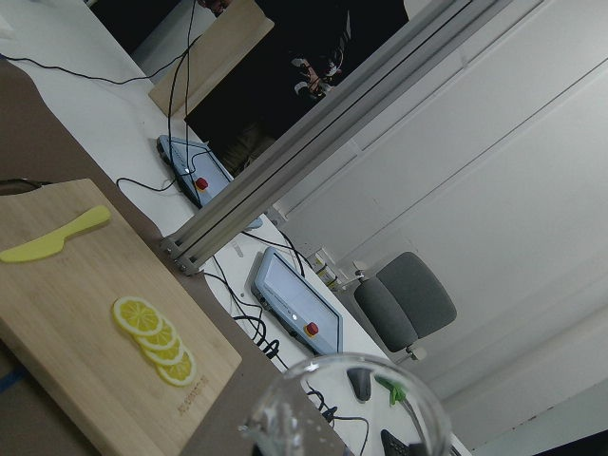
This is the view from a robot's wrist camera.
Find which of the spot at pixel [155, 96] and the spot at pixel [516, 287] lies farther from the camera.
Answer:
That's the spot at pixel [516, 287].
Give the depth of the spot at pixel [504, 411] relative to the camera. [meters]
Answer:
Approximately 2.15 meters.
camera to the spot at pixel [141, 129] distance pls
[meters]
Answer:
It's roughly 1.08 meters from the lens.
Quick one: depth of the spot at pixel [282, 194]? [meters]
Answer:
Roughly 0.60 meters from the viewpoint.
How much distance separates the camera from the spot at pixel [513, 137]? [meters]
Answer:
Somewhere near 2.30 meters.
Please estimate how far the spot at pixel [141, 129] lies from the spot at pixel [282, 194]. [meters]
Answer:
0.64 meters or so.
